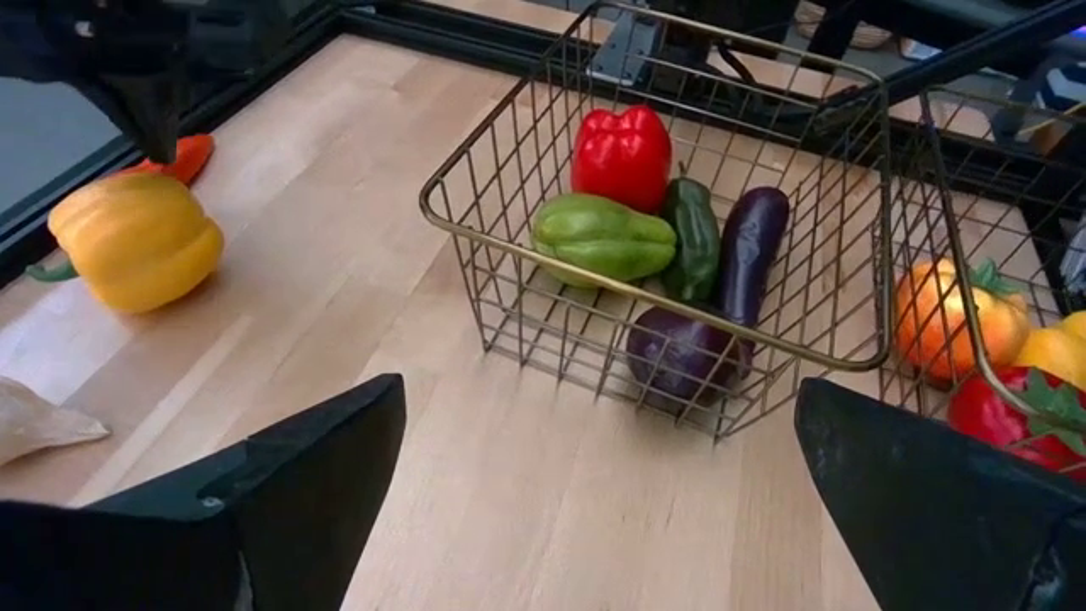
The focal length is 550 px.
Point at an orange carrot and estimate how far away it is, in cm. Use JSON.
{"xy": [194, 145], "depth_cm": 42.6}
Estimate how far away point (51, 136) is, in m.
0.416
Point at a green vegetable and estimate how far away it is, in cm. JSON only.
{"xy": [604, 238], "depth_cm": 35.2}
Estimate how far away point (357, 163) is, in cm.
45.4
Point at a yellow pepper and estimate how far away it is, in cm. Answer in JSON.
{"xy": [138, 235], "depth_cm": 30.6}
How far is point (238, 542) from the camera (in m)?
0.061
